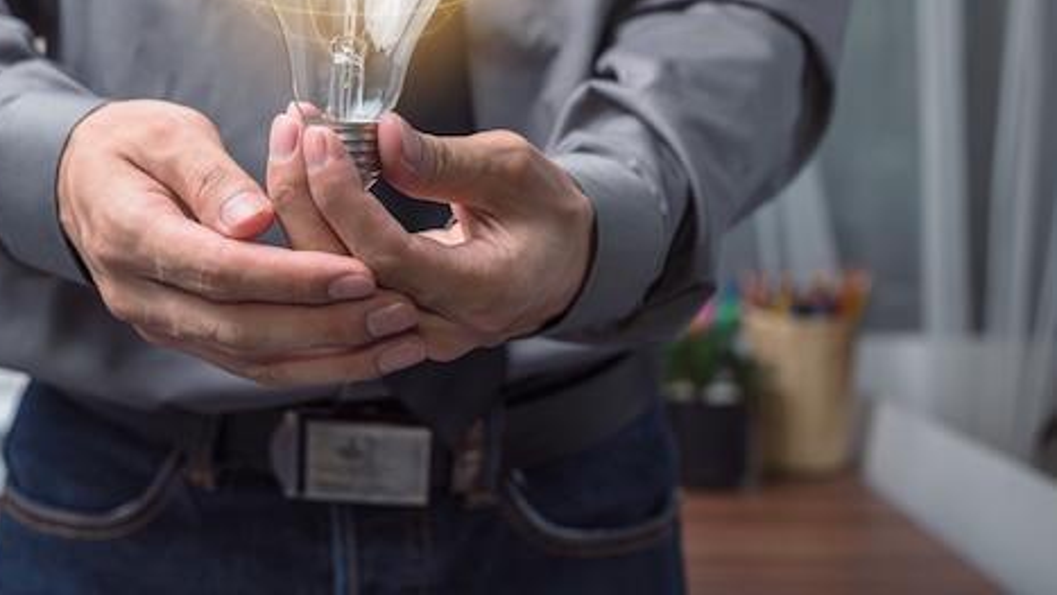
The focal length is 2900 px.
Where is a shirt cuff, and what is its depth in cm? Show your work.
Pixel: (35, 177)
Edge pixels: (32, 265), (35, 93)
Size in pixels = √((35 - 32)² + (265 - 93)²) = 172 px
Real size ≈ 8.0 cm
Distance = focal length × real size / size in pixels = 2900 × 8.0 / 172 = 134.9 cm
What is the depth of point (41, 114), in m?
1.340
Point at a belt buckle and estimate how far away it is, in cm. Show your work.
Pixel: (354, 460)
Edge pixels: (272, 449), (431, 471)
Size in pixels = √((431 - 272)² + (471 - 449)²) = 161 px
Real size ≈ 8.0 cm
Distance = focal length × real size / size in pixels = 2900 × 8.0 / 161 = 144.1 cm
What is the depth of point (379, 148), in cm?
123.2
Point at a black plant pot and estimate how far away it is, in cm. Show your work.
Pixel: (714, 444)
Edge pixels: (689, 401), (741, 485)
Size in pixels = √((741 - 689)² + (485 - 401)²) = 99 px
Real size ≈ 7.6 cm
Distance = focal length × real size / size in pixels = 2900 × 7.6 / 99 = 222.6 cm
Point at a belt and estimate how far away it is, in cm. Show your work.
Pixel: (374, 421)
Edge pixels: (84, 403), (655, 394)
Size in pixels = √((655 - 84)² + (403 - 394)²) = 571 px
Real size ≈ 28.7 cm
Distance = focal length × real size / size in pixels = 2900 × 28.7 / 571 = 145.8 cm
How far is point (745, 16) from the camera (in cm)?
147.5
